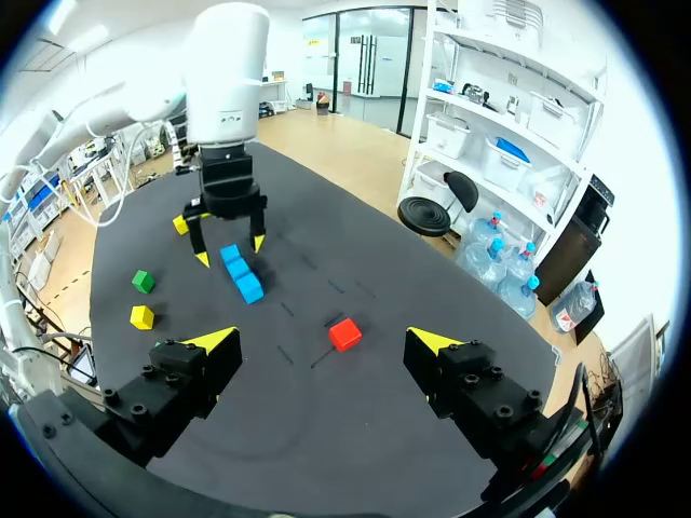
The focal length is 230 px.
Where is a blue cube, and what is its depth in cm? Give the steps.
Location: (248, 285)
Edge pixels: (244, 275), (256, 301)
Size in pixels = √((256 − 244)² + (301 − 275)²) = 29 px
Actual size ≈ 4.3 cm
Distance = focal length × actual size / size in pixels = 230 × 4.3 / 29 = 34.1 cm
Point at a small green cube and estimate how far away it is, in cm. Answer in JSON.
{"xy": [143, 281], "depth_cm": 31.0}
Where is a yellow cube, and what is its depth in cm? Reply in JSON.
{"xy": [143, 315], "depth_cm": 26.1}
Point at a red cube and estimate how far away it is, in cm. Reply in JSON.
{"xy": [343, 334], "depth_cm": 27.7}
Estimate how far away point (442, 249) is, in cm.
147.1
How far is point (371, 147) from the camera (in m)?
2.641
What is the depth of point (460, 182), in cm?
102.0
